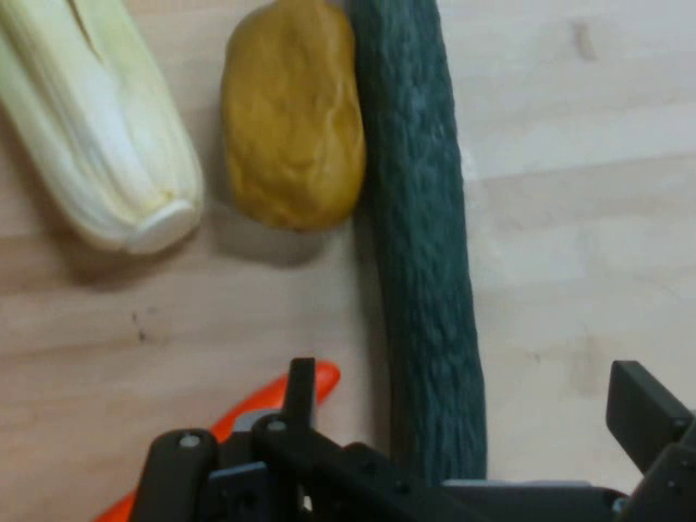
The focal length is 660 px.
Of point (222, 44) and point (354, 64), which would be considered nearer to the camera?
point (354, 64)

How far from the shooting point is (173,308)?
26.9 centimetres

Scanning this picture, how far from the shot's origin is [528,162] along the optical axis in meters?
0.29

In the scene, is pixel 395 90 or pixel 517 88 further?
pixel 517 88

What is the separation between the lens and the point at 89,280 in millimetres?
270

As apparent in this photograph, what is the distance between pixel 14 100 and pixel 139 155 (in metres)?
0.05

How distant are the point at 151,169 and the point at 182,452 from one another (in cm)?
15.0

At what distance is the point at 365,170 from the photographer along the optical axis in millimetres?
251

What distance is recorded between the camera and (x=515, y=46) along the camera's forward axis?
30.0 centimetres

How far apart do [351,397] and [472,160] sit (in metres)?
0.11

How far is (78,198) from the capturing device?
9.51 inches

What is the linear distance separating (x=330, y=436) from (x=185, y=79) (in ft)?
0.54

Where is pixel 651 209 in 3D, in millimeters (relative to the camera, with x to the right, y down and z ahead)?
(130, -22, 285)

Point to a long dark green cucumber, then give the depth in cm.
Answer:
[419, 271], 23.9 cm

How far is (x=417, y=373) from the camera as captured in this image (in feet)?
0.77

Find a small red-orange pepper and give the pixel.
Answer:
(263, 403)

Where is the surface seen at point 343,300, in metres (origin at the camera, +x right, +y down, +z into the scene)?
(-0.002, 0.016, 0.272)

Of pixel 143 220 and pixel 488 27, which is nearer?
pixel 143 220

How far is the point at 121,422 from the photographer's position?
0.848 feet
